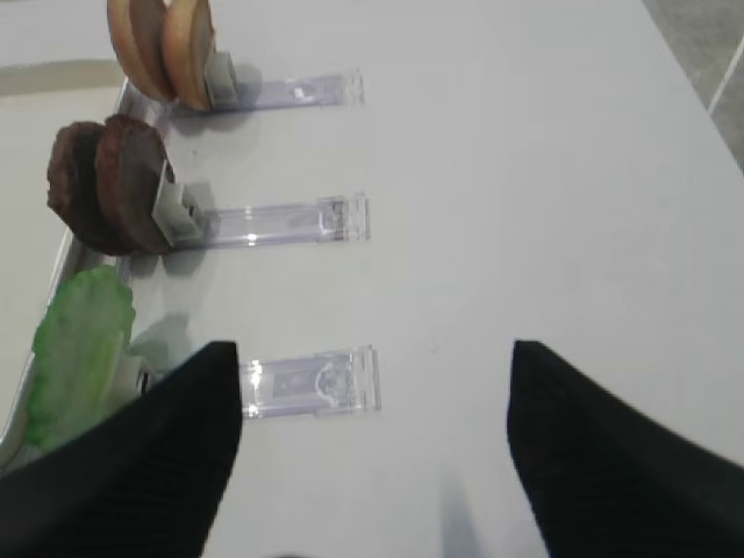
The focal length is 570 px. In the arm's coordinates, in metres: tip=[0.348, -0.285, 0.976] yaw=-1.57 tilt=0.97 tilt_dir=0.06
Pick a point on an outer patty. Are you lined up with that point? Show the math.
Outer patty: pixel (71, 171)
Where the gripper would land if it went straight down: (405, 529)
Gap right in the image ≈ -0.189 m
Gap up in the image ≈ 0.185 m
Image right, in the arm's axes = (cos(yaw), sin(yaw)) = (cos(-1.57), sin(-1.57)) = (0.001, -1.000)
Image up, in the arm's axes = (-sin(yaw), cos(yaw)) = (1.000, 0.001)
Move = gap right × image right + gap up × image up = -0.189 × (0.001, -1.000) + 0.185 × (1.000, 0.001) = (0.185, 0.189) m
Target = tip + move = (0.348, -0.285) + (0.185, 0.189) = (0.533, -0.096) m
Length of the move = √(0.185² + 0.189²) = 0.264 m
Lined up (within 0.02 m)? 0.264 ≥ 0.02, so no
